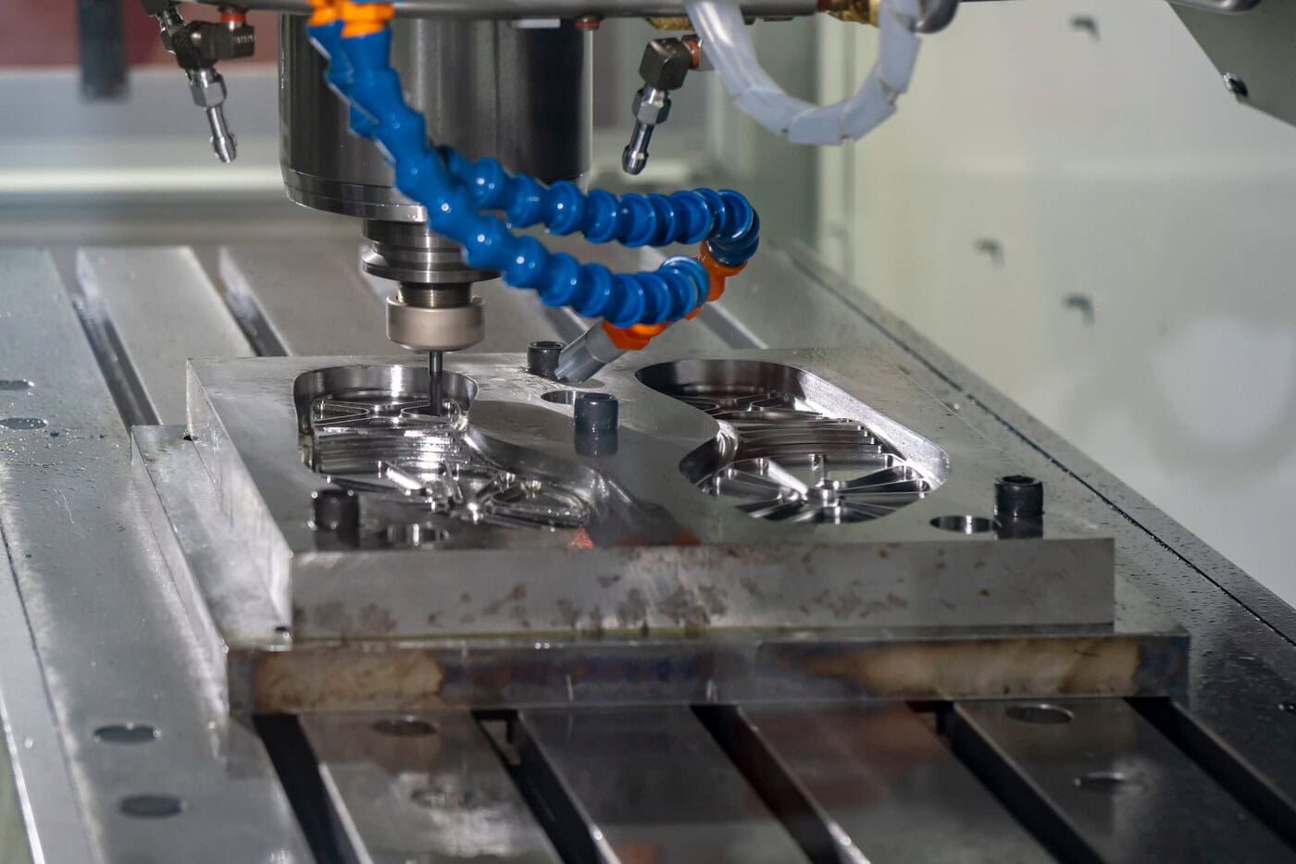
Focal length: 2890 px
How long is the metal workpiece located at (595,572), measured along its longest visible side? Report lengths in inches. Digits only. 15.8
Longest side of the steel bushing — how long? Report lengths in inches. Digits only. 1.6
